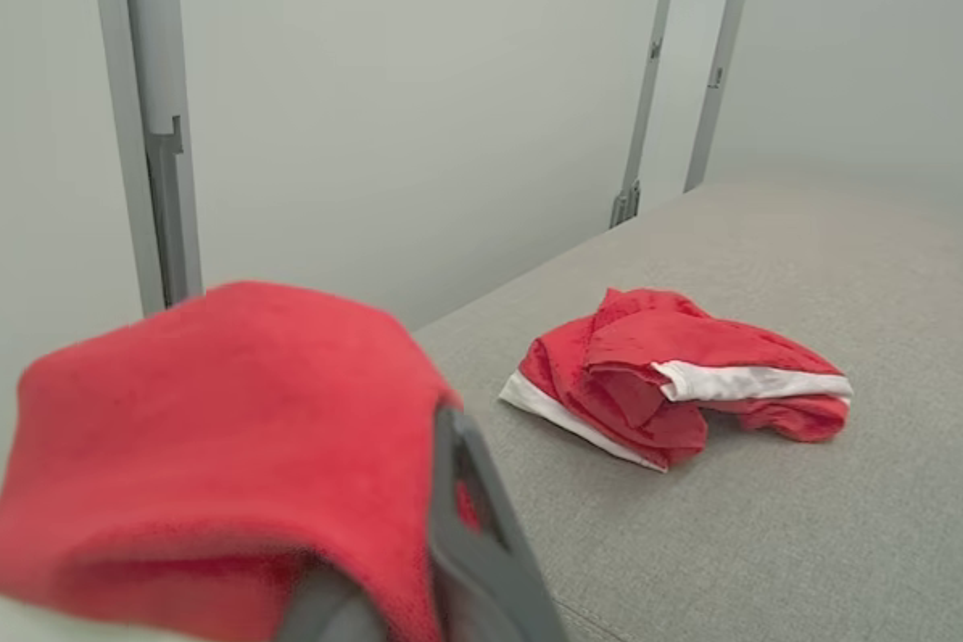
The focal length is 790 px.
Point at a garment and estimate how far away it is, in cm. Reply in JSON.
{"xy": [649, 364], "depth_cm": 45.1}
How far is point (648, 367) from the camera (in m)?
0.452
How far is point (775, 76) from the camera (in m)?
1.382
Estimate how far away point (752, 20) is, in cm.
136.7
